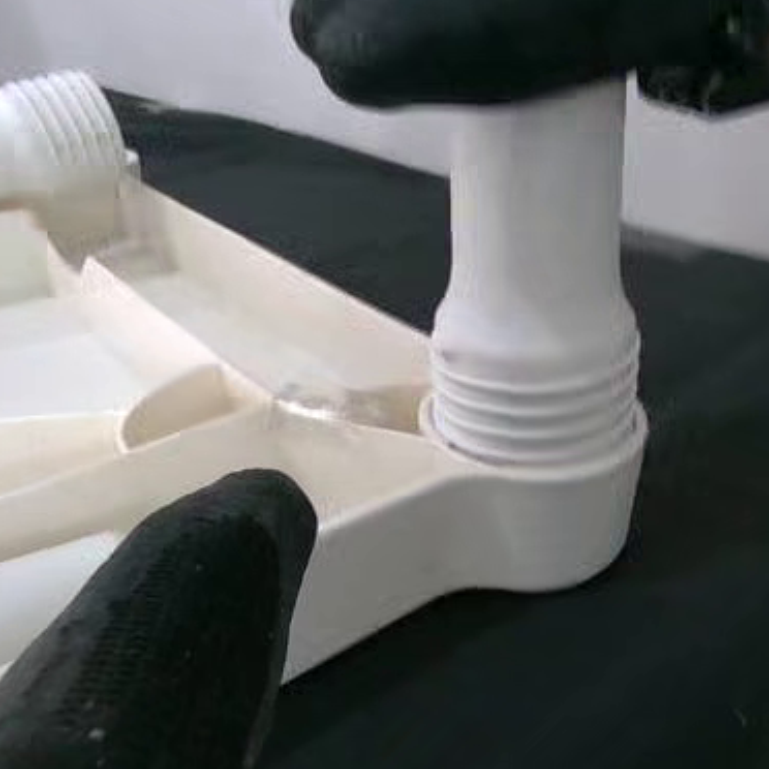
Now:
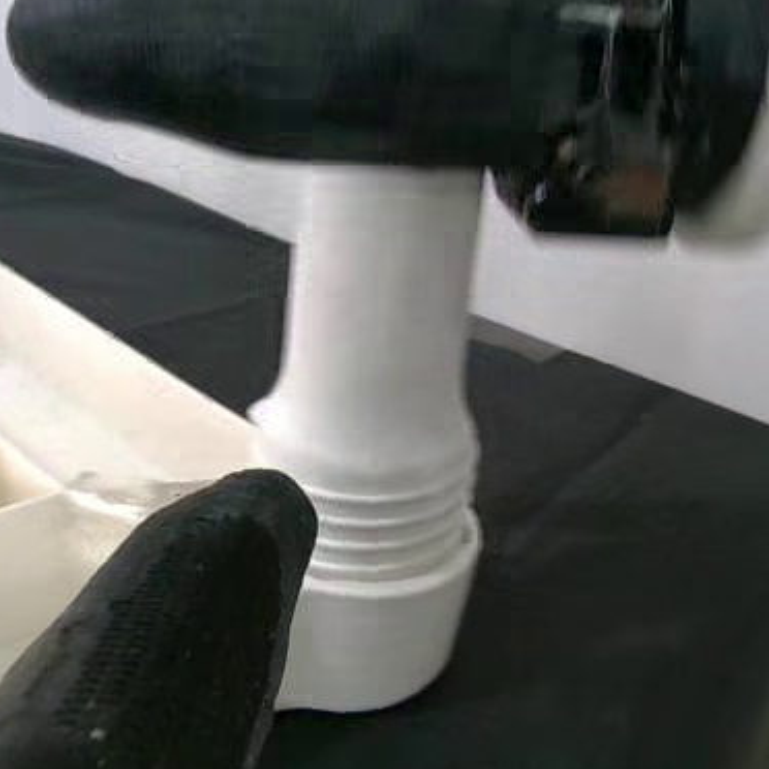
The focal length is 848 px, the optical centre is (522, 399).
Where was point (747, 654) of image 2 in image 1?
out of view
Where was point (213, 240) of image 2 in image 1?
[376, 181]
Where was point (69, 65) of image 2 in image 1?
moved
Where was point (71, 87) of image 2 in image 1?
moved
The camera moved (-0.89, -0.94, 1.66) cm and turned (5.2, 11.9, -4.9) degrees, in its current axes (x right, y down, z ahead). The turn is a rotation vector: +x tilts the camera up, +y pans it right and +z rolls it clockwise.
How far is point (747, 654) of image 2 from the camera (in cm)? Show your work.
Match in image 1: out of view, so can't triangulate
Depth ≈ 26.8 cm
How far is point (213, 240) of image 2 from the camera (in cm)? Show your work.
Match in image 1: (376, 181)
Lens distortion: small
With the camera's turn undone = (376, 181) rotated by (-5.2, -11.9, 4.9) degrees = (207, 232)
Parallax in y = 232 - 240 = -8 px, too small to triangulate
Depth ≈ 54.2 cm
